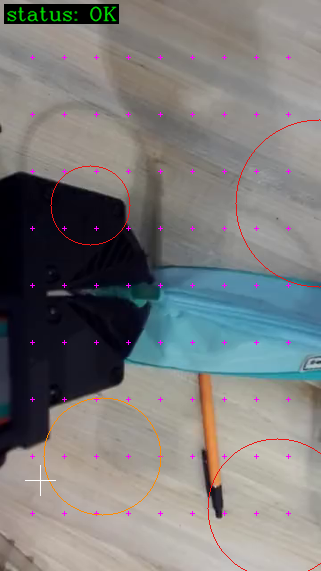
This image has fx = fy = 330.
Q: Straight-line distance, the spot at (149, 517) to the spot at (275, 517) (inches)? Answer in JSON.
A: {"estimate_in": 4.7}
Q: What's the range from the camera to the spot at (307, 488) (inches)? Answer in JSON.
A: {"estimate_in": 11.9}
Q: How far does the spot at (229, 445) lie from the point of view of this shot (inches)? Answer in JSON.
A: {"estimate_in": 11.8}
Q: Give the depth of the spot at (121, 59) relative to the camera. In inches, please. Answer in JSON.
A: {"estimate_in": 10.5}
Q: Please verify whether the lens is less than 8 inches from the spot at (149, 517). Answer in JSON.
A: {"estimate": false}
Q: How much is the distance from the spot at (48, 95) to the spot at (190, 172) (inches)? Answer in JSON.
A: {"estimate_in": 5.3}
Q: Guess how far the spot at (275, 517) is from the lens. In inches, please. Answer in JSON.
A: {"estimate_in": 12.1}
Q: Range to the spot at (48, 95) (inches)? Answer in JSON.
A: {"estimate_in": 10.7}
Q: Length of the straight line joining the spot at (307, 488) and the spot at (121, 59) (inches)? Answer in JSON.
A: {"estimate_in": 16.2}
